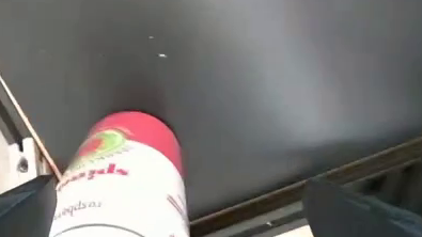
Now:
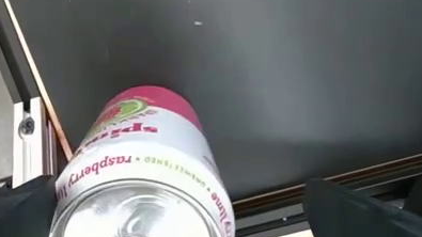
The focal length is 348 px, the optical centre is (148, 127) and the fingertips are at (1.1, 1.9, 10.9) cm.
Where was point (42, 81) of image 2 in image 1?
[30, 124]
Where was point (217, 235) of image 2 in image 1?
out of view
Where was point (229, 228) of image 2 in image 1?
out of view
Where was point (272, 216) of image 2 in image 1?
[262, 220]
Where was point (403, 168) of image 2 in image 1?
[390, 158]
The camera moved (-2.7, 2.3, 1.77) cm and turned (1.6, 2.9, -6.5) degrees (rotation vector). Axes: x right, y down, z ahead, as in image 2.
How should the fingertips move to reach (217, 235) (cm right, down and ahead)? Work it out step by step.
Match in image 1: out of view, so can't triangulate
Depth ~ 10.6 cm
Right of the camera = (x - centre x) * depth / focal length = (217 - 148) * 10.6 / 348 = 2.1 cm
Down from the camera = (y - centre y) * depth / focal length = (235 - 127) * 10.6 / 348 = 3.3 cm
From the fingertips = (right, down, depth) - fingertips = (2.1, 3.3, 10.6) - (1.1, 1.9, 10.9) = (1.0, 1.4, -0.3) cm
Between the fingers? maybe
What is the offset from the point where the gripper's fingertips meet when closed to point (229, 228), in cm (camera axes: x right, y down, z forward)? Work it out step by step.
Match in image 1: out of view, so can't triangulate
Depth ~ 11.3 cm
Right of the camera = (x - centre x) * depth / focal length = (229 - 148) * 11.3 / 348 = 2.6 cm
Down from the camera = (y - centre y) * depth / focal length = (228 - 127) * 11.3 / 348 = 3.3 cm
From the fingertips = (right, down, depth) - fingertips = (2.6, 3.3, 11.3) - (1.1, 1.9, 10.9) = (1.5, 1.4, 0.4) cm
Between the fingers? maybe
